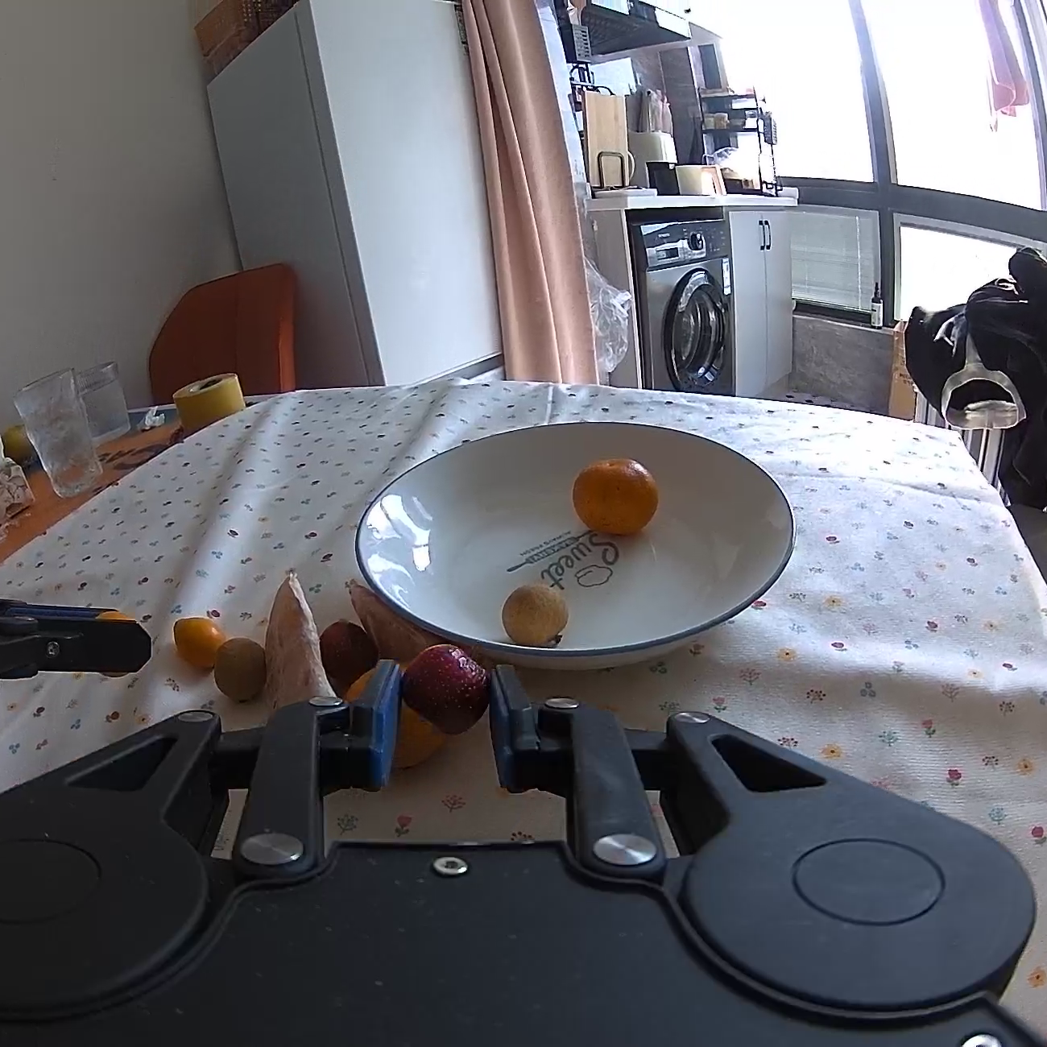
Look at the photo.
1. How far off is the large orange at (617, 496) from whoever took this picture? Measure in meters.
approx. 0.293 meters
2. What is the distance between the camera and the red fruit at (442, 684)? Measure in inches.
approx. 4.9 inches
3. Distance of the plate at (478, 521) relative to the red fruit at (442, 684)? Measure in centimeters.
approx. 21.8 centimeters
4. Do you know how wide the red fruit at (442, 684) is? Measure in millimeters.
approx. 19 millimeters
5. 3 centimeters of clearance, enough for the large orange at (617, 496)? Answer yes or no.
no
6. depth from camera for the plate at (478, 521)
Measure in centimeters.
approx. 33.8 centimeters
